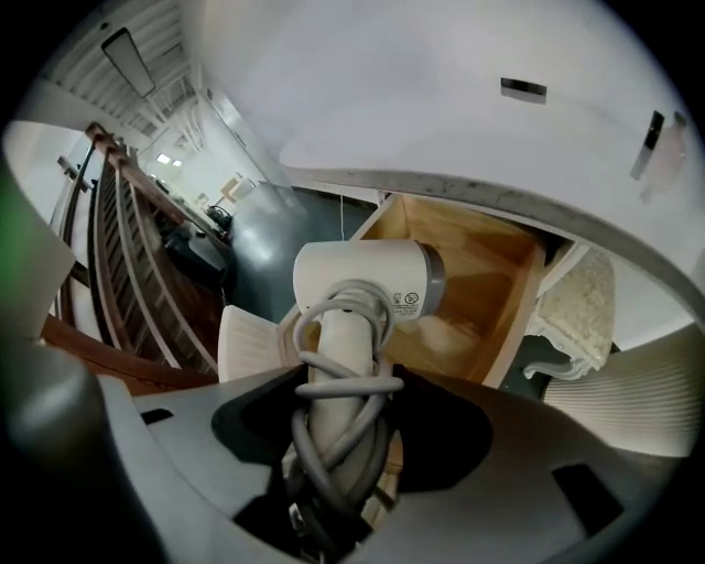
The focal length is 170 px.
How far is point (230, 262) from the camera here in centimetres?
163.5

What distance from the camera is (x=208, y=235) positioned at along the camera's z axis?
5.032 feet

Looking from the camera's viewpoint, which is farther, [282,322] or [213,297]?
[213,297]

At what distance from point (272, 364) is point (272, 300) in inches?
43.26

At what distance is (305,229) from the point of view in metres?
1.404

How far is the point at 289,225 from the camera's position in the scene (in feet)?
5.172

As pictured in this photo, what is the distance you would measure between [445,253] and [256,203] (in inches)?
129.01

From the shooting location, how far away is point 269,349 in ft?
0.584

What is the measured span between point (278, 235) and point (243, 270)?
510 mm

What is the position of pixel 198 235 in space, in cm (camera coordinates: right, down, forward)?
(-145.9, -49.9, 123.1)

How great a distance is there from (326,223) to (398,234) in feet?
3.807

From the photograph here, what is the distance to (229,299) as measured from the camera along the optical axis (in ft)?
4.491

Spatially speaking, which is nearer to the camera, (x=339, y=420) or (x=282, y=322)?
(x=339, y=420)

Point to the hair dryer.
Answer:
(364,281)

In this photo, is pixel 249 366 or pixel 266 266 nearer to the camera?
pixel 249 366

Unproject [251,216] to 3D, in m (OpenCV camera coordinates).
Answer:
(-1.557, -1.111, 2.278)

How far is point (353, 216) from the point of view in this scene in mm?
1216

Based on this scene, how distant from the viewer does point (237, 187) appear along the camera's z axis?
138.50 inches
